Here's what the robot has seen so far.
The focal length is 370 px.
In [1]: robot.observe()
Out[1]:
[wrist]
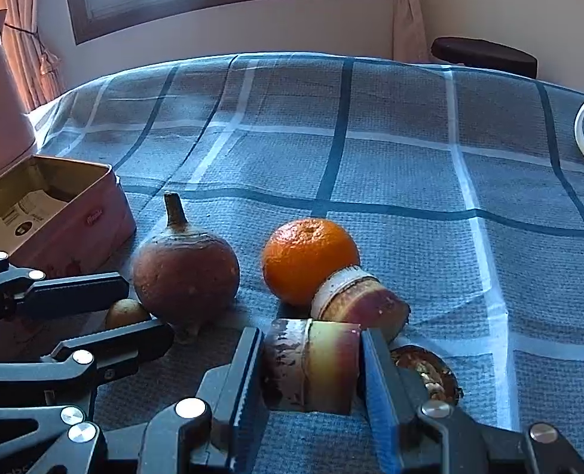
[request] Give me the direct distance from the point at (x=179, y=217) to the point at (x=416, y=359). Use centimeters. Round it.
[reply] 12 cm
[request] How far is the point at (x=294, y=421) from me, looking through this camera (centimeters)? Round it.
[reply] 13 cm
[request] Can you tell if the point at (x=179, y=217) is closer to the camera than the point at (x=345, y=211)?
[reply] Yes
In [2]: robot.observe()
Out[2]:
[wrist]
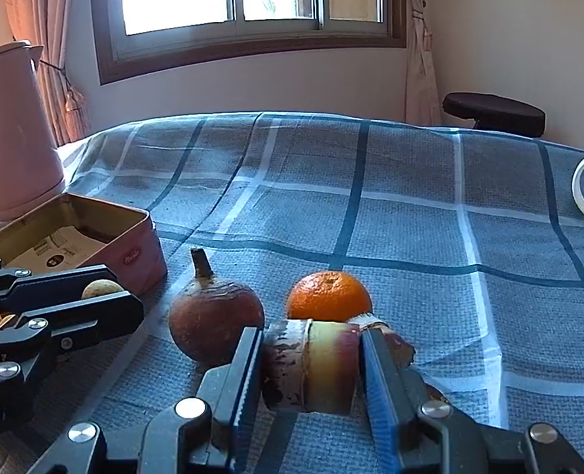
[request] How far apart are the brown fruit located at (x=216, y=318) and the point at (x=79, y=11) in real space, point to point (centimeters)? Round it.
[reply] 119 cm
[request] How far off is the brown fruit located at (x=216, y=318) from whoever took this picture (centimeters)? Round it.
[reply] 18 cm
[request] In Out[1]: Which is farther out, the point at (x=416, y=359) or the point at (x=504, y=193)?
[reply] The point at (x=504, y=193)
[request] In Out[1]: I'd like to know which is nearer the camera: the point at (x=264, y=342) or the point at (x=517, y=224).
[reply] The point at (x=264, y=342)
